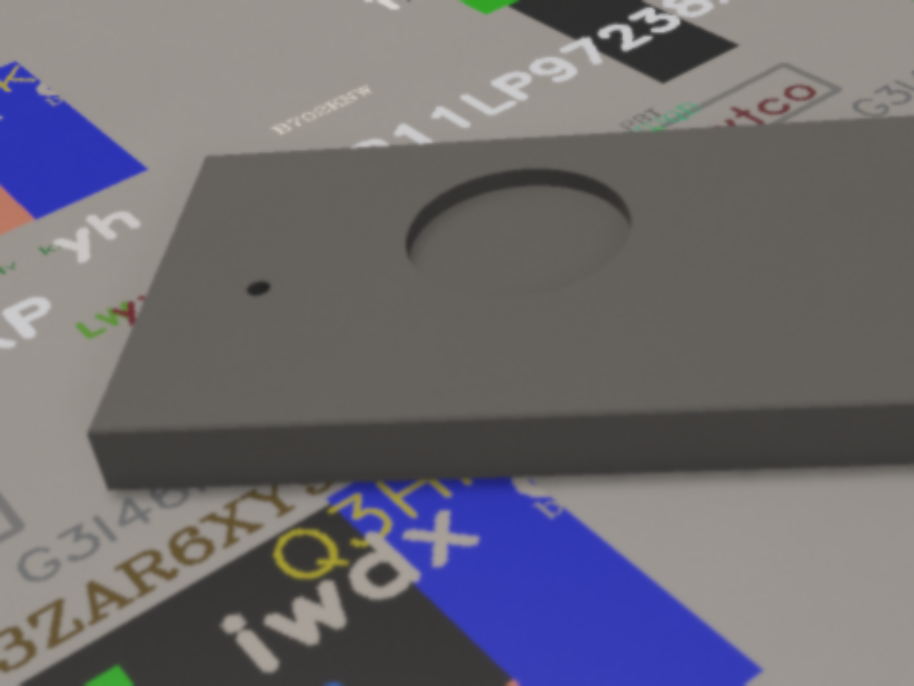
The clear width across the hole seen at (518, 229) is 4 centimeters.
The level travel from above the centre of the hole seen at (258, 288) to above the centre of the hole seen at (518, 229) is 4 centimeters.
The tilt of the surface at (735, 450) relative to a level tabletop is 90 degrees.
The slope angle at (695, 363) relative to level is 0 degrees.
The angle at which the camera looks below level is 38 degrees.
